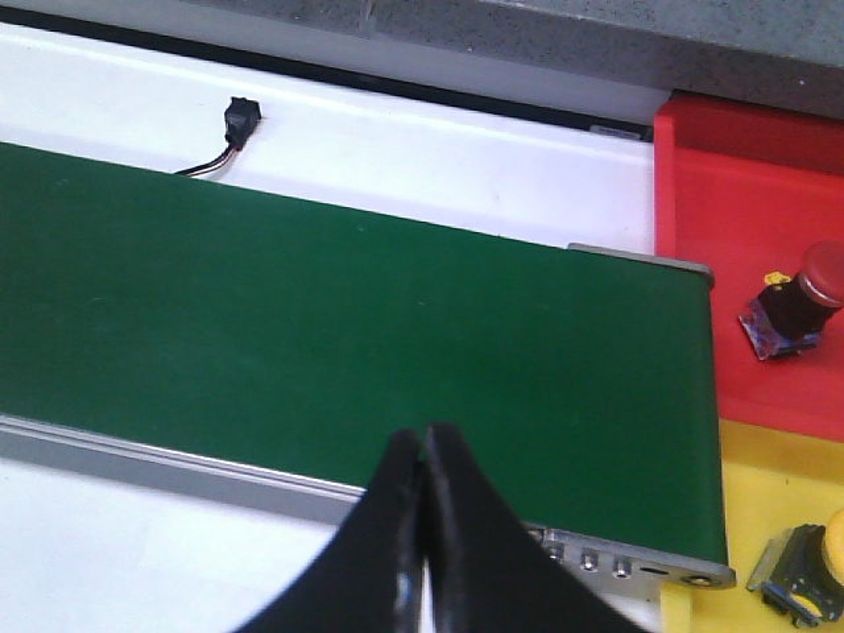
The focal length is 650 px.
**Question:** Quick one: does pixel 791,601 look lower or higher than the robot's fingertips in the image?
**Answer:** Lower.

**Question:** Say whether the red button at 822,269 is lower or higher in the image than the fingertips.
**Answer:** Higher.

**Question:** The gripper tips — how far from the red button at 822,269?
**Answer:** 311 mm.

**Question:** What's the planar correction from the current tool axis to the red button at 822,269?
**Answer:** Right: 207 mm, down: 34 mm.

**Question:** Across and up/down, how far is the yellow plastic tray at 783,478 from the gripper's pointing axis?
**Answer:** Right: 196 mm, down: 146 mm.

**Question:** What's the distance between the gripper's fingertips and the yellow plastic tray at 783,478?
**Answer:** 319 mm.

